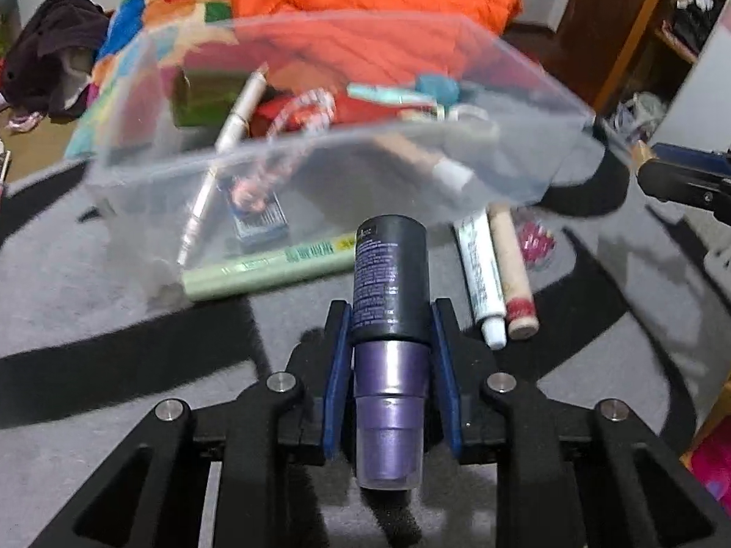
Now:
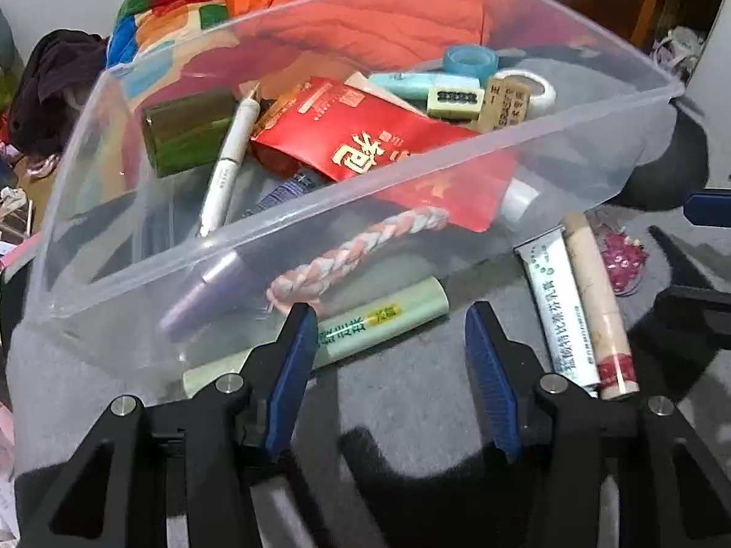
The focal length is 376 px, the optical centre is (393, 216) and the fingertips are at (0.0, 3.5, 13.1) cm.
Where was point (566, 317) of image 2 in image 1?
[483, 266]
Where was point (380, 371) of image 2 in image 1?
[338, 290]
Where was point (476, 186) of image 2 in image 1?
[425, 157]
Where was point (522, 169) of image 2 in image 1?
[459, 153]
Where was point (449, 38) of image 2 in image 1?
[422, 69]
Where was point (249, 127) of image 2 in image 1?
[258, 97]
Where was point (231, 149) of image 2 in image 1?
[242, 109]
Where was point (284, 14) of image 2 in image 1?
[283, 25]
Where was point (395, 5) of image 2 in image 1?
[382, 35]
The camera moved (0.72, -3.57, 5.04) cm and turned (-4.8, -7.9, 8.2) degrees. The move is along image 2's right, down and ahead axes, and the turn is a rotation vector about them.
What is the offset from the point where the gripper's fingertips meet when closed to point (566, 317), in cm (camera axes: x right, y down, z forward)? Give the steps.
In image 1: (483, 266)
Lens distortion: too large to triangulate
Depth: about 12.3 cm
Right of the camera: about 6.3 cm
Down from the camera: about 3.7 cm
Offset = (right, down, depth) - fingertips = (6.3, 3.7, 12.3) - (0.0, 3.5, 13.1) = (6.3, 0.2, -0.8) cm
Would closing now pinch that exact spot? no
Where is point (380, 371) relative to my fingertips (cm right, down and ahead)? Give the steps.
In image 1: (338, 290)
Lens distortion: too large to triangulate
Depth: about 13.2 cm
Right of the camera: about -0.5 cm
Down from the camera: about 5.8 cm
Offset = (right, down, depth) - fingertips = (-0.5, 5.8, 13.2) - (0.0, 3.5, 13.1) = (-0.5, 2.3, 0.1) cm
Would closing now pinch that exact spot? no
